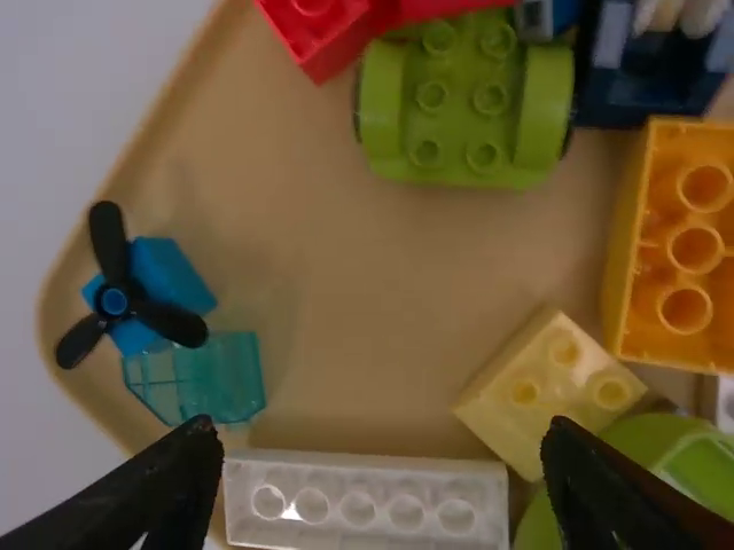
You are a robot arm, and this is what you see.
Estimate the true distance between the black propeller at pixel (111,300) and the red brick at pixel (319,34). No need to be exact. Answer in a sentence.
That's roughly 111 millimeters.
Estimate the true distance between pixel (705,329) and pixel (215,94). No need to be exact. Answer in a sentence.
That's roughly 180 millimeters.
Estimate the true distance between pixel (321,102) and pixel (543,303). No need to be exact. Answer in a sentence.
That's roughly 104 millimeters.
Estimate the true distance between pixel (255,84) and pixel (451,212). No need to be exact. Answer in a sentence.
That's roughly 87 millimeters.
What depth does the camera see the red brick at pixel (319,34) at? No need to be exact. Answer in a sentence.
I'd say 140 millimeters.
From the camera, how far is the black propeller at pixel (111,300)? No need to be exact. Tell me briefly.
Maybe 150 millimeters.
